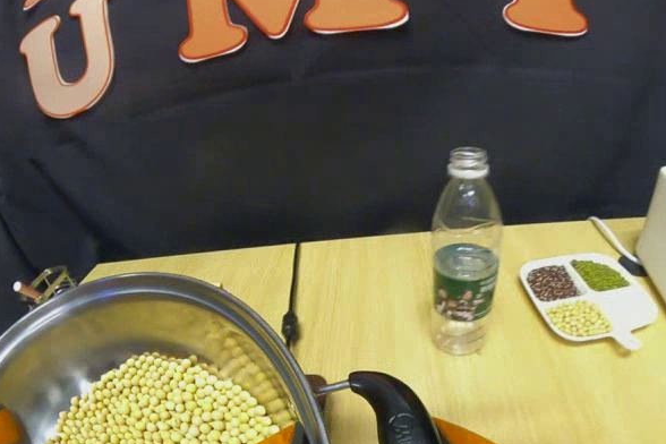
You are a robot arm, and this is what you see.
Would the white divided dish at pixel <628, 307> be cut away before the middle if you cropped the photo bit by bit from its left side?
No

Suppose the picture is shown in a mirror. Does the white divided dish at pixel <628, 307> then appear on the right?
No

